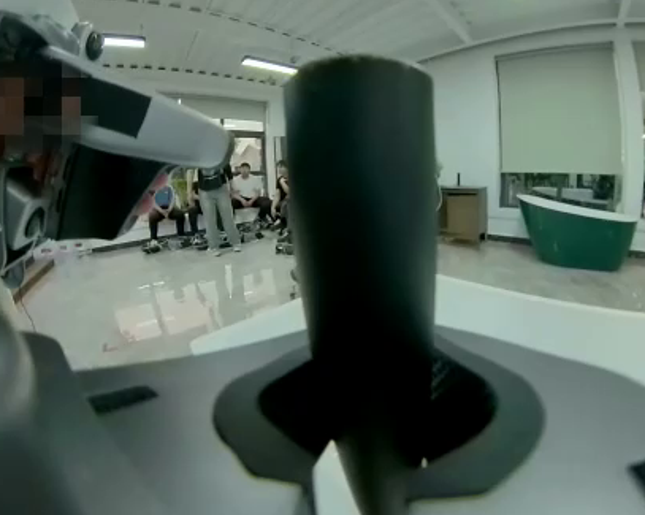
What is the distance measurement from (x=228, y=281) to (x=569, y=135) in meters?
4.122

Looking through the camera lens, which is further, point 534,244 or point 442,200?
point 442,200

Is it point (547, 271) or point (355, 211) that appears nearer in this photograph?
point (355, 211)

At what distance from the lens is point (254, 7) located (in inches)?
70.90

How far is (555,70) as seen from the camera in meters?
1.372

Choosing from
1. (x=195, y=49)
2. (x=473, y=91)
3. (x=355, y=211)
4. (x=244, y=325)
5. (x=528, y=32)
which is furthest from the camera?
(x=195, y=49)

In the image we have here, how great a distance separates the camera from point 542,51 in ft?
4.508

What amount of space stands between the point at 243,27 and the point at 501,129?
11.713 feet

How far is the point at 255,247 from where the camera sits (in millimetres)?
3375

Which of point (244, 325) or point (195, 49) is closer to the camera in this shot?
point (244, 325)

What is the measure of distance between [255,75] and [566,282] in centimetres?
549.2

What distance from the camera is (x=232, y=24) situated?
80.67 inches

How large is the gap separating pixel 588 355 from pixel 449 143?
3.305m

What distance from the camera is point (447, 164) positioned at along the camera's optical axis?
293.3cm

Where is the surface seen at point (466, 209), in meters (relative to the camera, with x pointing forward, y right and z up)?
(2.382, 1.646, 0.503)

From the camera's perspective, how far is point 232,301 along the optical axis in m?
2.036

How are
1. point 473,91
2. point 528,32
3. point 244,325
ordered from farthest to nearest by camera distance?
point 473,91
point 528,32
point 244,325

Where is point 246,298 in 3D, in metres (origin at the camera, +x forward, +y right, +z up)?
(2.071, -0.633, -0.348)

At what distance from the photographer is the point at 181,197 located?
4.235m

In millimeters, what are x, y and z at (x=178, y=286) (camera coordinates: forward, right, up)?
(2362, -1426, -318)

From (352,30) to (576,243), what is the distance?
11.957 ft

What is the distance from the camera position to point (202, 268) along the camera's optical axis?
2755 mm

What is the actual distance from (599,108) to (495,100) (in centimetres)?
134.1
